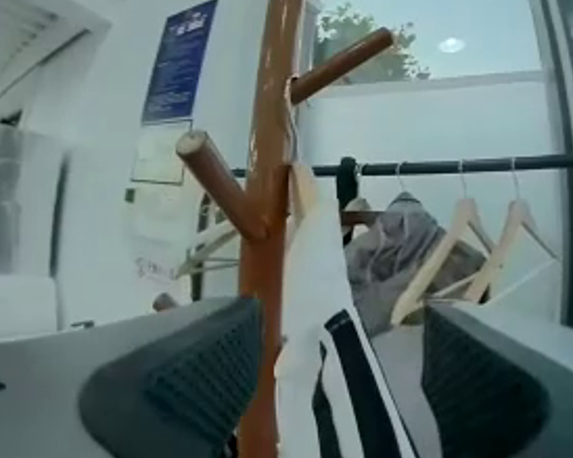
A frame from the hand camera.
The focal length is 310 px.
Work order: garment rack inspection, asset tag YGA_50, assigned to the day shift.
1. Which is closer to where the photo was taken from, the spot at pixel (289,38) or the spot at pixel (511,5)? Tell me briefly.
The spot at pixel (289,38), by the look of it.
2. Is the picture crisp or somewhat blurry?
Somewhat blurry
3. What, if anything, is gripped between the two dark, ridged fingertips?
Nothing that can be seen
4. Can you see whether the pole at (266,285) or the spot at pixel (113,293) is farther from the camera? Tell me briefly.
The spot at pixel (113,293) is more distant.
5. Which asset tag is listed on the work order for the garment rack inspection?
YGA_50
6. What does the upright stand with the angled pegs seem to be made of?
It seems to be made of brown wood.
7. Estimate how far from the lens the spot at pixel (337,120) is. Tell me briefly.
About 1.087 m.
